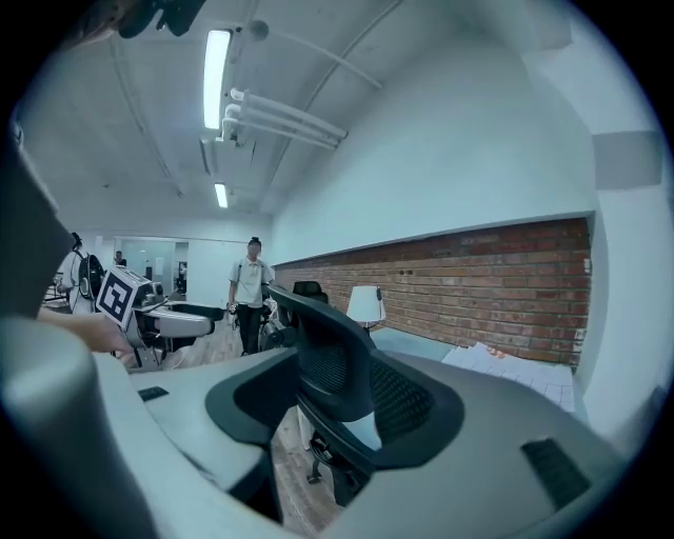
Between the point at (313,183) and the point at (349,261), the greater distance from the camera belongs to the point at (313,183).
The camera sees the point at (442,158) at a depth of 0.67 metres.
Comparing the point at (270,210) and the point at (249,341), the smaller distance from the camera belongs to the point at (249,341).
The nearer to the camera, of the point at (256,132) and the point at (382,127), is the point at (382,127).
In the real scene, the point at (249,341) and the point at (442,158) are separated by 2.43 metres, point to point.
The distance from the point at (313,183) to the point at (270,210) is 2.54 metres.
